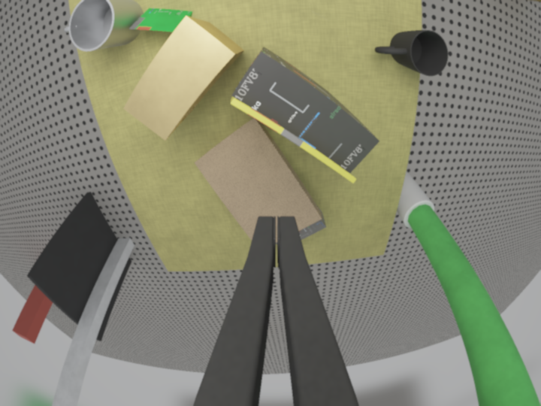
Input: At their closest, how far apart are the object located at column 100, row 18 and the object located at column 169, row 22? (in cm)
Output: approximately 0.4 centimetres
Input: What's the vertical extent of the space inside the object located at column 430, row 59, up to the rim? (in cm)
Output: approximately 7.2 centimetres
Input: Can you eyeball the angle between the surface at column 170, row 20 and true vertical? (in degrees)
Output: approximately 34°
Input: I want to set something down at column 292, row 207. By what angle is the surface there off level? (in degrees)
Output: approximately 18°
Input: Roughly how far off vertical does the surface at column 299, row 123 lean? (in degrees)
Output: approximately 90°
